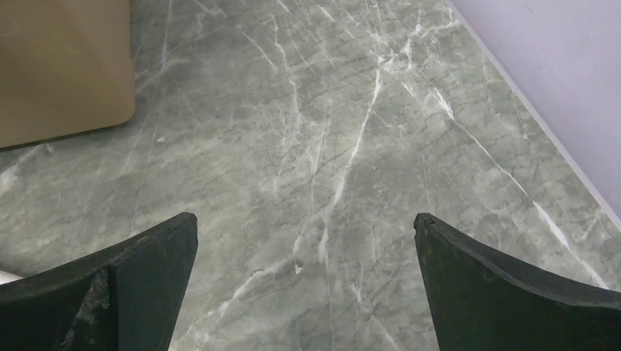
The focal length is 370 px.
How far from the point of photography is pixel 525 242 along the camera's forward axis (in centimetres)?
22.3

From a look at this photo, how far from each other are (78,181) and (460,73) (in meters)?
0.292

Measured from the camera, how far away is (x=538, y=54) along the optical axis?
11.51 inches

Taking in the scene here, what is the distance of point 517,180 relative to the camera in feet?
0.802

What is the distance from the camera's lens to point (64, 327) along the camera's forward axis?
0.073m

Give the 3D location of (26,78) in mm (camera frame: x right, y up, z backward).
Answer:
(-159, 54, -208)

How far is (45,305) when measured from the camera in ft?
0.225

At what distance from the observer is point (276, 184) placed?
245 millimetres

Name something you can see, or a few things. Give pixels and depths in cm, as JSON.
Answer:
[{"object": "tan toolbox", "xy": [35, 48], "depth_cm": 19.4}]

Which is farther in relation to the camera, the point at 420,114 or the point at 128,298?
the point at 420,114

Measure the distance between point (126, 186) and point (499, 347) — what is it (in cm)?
23.4

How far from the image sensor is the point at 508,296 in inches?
2.93

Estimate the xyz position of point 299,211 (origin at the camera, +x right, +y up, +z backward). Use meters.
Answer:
(-0.007, -0.023, -0.235)

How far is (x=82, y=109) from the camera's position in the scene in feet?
0.792

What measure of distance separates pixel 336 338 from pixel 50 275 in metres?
0.148

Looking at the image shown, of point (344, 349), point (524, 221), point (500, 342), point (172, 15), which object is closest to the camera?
point (500, 342)

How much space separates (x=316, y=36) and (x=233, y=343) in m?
0.244

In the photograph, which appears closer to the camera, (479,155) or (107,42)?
(107,42)
